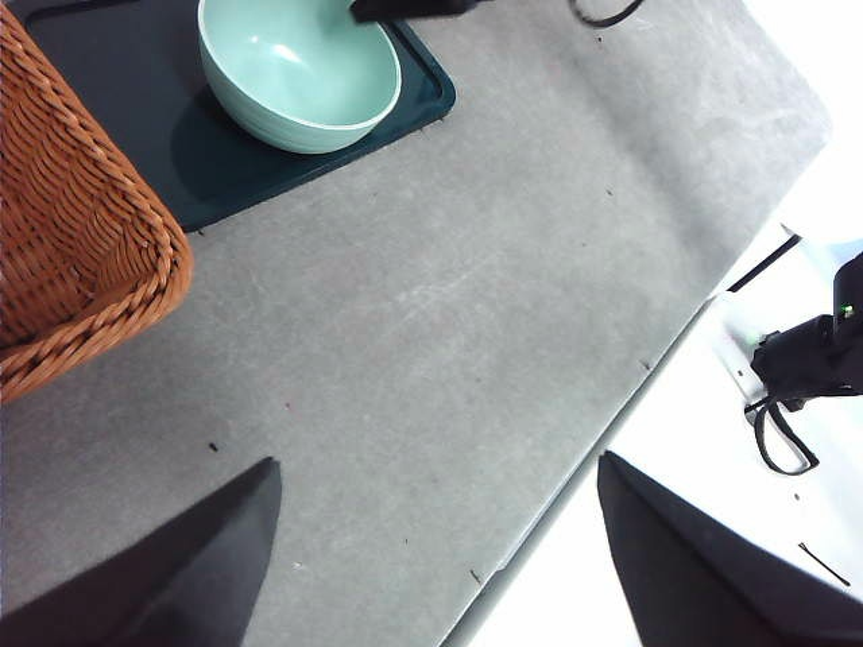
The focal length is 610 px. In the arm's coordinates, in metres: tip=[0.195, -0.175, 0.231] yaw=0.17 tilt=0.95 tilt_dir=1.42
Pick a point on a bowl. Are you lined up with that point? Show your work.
Bowl: pixel (298, 73)
Going straight down, the gripper lands at: (266, 592)
Gap right in the picture ≈ -0.026 m (measured in the arm's xy plane; from this camera angle, the point appears right of the landing spot)
Gap up in the picture ≈ 0.325 m
Picture right, in the arm's axes = (cos(yaw), sin(yaw)) = (cos(0.17), sin(0.17)) = (0.986, 0.169)
Picture up, in the arm's axes = (-sin(yaw), cos(yaw)) = (-0.169, 0.986)
Move = gap right × picture right + gap up × picture up = -0.026 × (0.986, 0.169) + 0.325 × (-0.169, 0.986) = (-0.081, 0.316) m
Target = tip + move = (0.195, -0.175) + (-0.081, 0.316) = (0.114, 0.141) m
Length of the move = √((-0.081)² + 0.316²) = 0.326 m
Lined up (within 0.02 m)? 0.326 ≥ 0.02, so no
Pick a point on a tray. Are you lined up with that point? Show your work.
Tray: pixel (122, 68)
Going straight down, the gripper lands at: (266, 592)
Gap right in the picture ≈ -0.126 m
Gap up in the picture ≈ 0.277 m
Picture right, in the arm's axes = (cos(yaw), sin(yaw)) = (cos(0.17), sin(0.17)) = (0.986, 0.169)
Picture up, in the arm's axes = (-sin(yaw), cos(yaw)) = (-0.169, 0.986)
Move = gap right × picture right + gap up × picture up = -0.126 × (0.986, 0.169) + 0.277 × (-0.169, 0.986) = (-0.171, 0.252) m
Target = tip + move = (0.195, -0.175) + (-0.171, 0.252) = (0.024, 0.077) m
Length of the move = √((-0.171)² + 0.252²) = 0.305 m
Lined up (within 0.02 m)? 0.305 ≥ 0.02, so no
